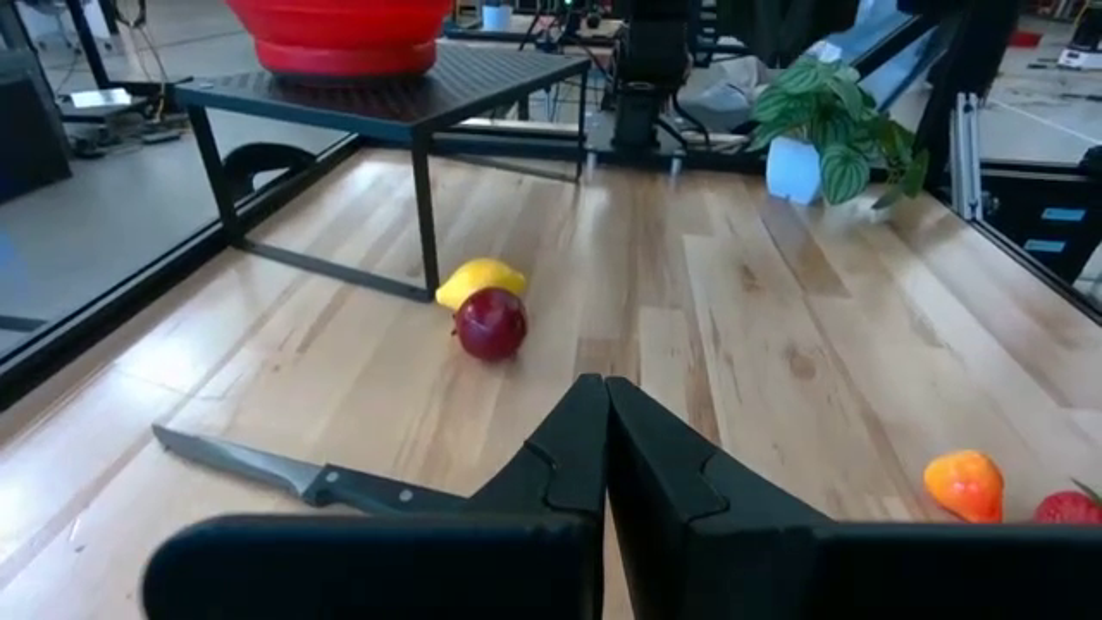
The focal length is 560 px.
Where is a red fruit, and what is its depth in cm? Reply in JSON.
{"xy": [491, 319], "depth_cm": 35.6}
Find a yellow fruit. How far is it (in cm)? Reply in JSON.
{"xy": [484, 272], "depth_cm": 40.3}
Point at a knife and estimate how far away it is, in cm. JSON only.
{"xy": [322, 484], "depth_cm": 27.0}
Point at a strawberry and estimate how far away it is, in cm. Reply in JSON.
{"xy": [1070, 507], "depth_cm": 25.2}
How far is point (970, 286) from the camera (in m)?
0.494
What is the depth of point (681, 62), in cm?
65.9
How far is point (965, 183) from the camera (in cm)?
64.4
